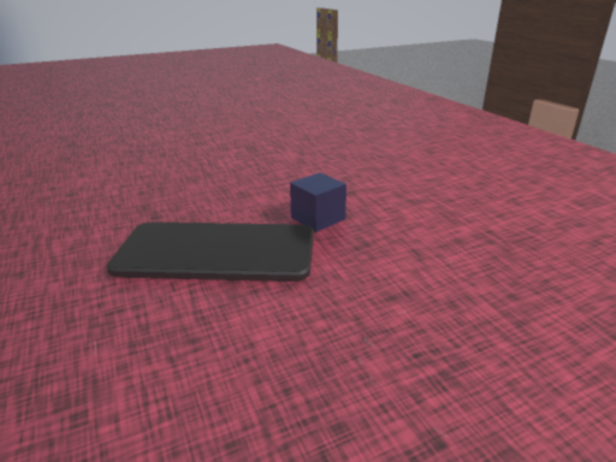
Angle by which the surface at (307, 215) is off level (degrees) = 90
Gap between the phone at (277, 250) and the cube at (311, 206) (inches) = 0.2
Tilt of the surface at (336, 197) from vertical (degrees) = 0
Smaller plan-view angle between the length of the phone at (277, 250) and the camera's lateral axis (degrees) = 3
